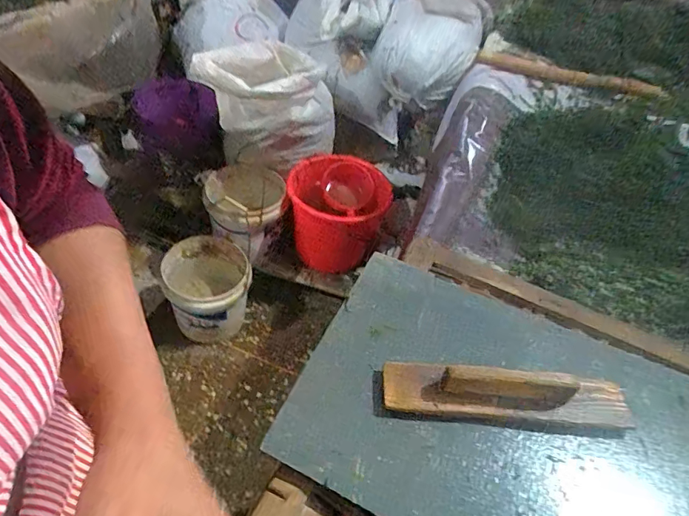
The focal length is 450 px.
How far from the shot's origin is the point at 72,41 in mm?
1538

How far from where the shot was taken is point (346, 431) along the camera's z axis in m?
0.412

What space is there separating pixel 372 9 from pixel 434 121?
16.59 inches

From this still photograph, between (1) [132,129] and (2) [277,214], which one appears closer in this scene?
(2) [277,214]

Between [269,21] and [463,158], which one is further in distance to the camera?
[269,21]

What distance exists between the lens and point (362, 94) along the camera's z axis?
1.600 meters

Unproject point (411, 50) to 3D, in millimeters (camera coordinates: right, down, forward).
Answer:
(208, -648, 1407)

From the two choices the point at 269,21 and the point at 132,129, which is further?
the point at 269,21

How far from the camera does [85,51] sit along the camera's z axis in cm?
154.9

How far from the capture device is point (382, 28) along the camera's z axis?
1395 millimetres

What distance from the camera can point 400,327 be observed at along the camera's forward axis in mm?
508

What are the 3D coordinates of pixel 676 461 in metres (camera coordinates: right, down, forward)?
(0.300, 0.185, 0.423)

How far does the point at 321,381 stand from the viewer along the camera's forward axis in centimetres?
44.6

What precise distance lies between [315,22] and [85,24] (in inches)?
32.03

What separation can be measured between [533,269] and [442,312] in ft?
1.200

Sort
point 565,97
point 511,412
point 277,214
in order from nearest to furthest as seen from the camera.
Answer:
point 511,412 < point 565,97 < point 277,214

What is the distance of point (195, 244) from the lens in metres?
1.526

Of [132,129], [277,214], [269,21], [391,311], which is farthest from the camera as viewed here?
[269,21]

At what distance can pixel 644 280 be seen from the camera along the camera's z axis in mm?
768

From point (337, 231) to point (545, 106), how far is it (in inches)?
28.31

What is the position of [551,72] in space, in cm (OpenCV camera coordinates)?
(61.0, -55.0, 135.5)

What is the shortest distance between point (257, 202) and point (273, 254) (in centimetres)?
19.8

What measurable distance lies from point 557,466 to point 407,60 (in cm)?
131.4
